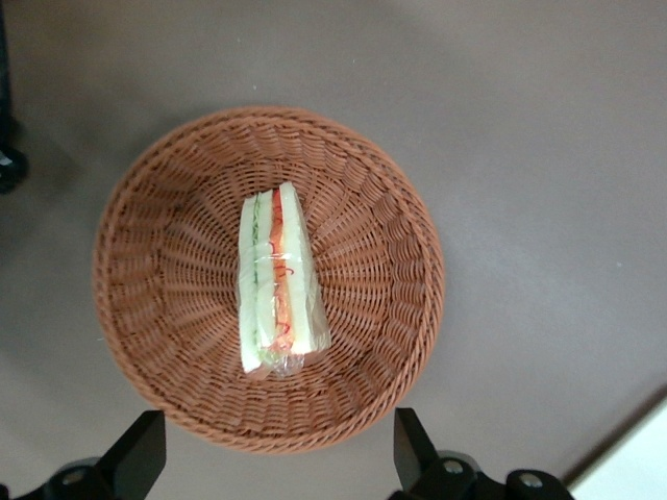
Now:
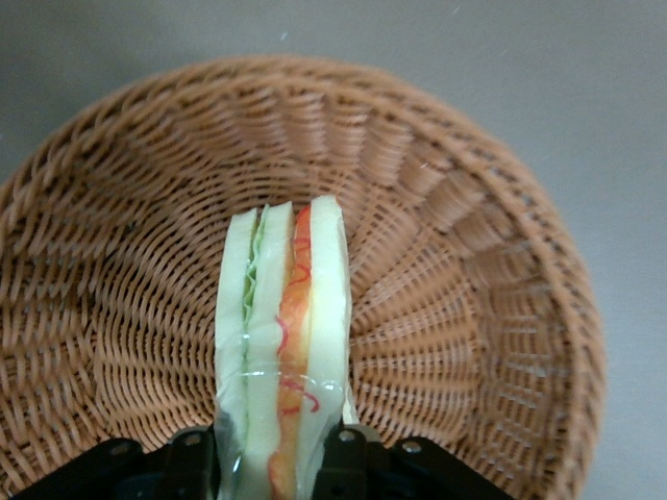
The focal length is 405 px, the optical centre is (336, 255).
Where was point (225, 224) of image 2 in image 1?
[231, 200]
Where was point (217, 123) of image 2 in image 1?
[221, 144]
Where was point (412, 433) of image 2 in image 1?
[356, 317]
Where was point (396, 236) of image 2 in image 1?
[330, 198]
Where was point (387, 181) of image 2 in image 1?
[320, 166]
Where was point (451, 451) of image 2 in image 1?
[379, 327]
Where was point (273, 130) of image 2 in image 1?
[252, 144]
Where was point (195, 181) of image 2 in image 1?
[212, 177]
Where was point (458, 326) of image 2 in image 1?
[372, 248]
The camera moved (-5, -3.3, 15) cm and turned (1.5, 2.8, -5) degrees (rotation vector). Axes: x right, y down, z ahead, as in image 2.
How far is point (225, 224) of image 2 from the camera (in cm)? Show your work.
Same point in image 1: (231, 200)
Lens distortion: small
With the camera's turn undone = (231, 200) rotated by (-1.5, -2.8, 5) degrees = (215, 200)
Shift in y = 200 - 224 = -24 px
Pixels from centre = 200 - 255 = -55 px
Depth = (focal length * move down - pixels from centre * move ahead) / shift = (405 * (-3.3) - (-55) * 15) / (-24) = (-1336.5 - (-825)) / (-24) = -511.5 / (-24) = 21.3 cm
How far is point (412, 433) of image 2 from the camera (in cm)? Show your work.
Same point in image 1: (356, 317)
Lens distortion: small
With the camera's turn undone = (356, 317) rotated by (-1.5, -2.8, 5) degrees = (330, 328)
Shift in y = 328 - 433 = -105 px
Pixels from centre = 328 - 255 = 73 px
Depth = (focal length * move down - pixels from centre * move ahead) / shift = (405 * (-3.3) - 73 * 15) / (-105) = (-1336.5 - 1095) / (-105) = -2431.5 / (-105) = 23.2 cm
